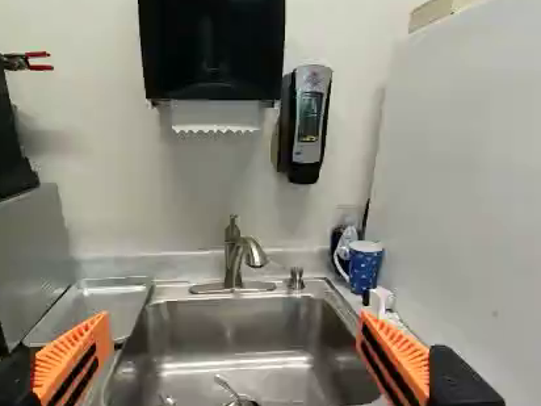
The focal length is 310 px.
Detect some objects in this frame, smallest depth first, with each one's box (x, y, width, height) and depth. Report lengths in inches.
1. metal faucet: [223, 237, 45, 52]; 28.5 in
2. soap dispenser: [274, 64, 58, 121]; 32.6 in
3. blue mug: [339, 240, 44, 54]; 33.8 in

